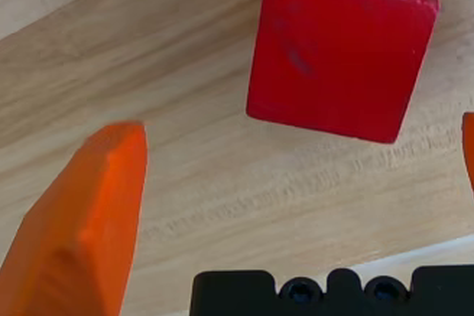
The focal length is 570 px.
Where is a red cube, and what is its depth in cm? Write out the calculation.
Pixel: (343, 38)
Opposite edges: (260, 21), (426, 53)
Apparent span = √((426 − 260)² + (53 − 21)²) = 169 px
True span ≈ 3.9 cm
Depth = focal length × true span / apparent span = 570 × 3.9 / 169 = 13.2 cm
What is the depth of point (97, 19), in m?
0.186
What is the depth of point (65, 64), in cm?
19.6
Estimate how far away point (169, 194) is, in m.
0.220
